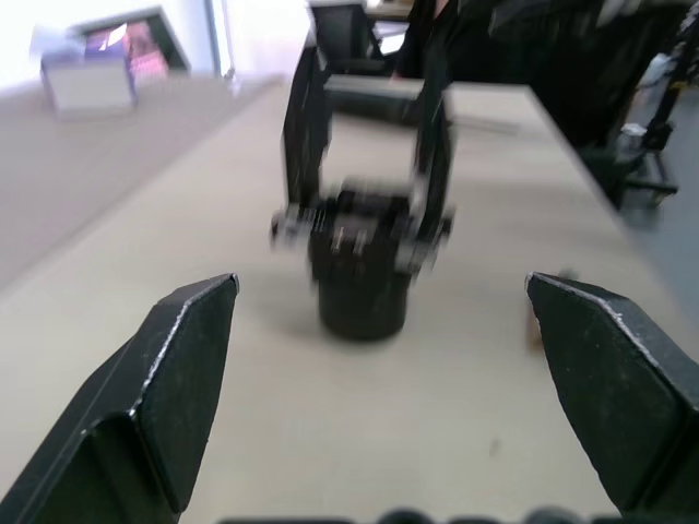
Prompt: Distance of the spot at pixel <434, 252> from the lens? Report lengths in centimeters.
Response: 19.7 cm

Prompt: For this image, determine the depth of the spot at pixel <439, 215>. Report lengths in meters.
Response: 0.189 m

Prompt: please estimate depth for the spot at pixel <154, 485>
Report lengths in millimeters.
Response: 64 mm

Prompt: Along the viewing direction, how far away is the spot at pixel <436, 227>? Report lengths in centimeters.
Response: 19.2 cm

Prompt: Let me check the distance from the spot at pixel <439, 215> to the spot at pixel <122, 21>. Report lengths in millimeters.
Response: 969 mm

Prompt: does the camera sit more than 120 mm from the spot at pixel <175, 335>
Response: Nope

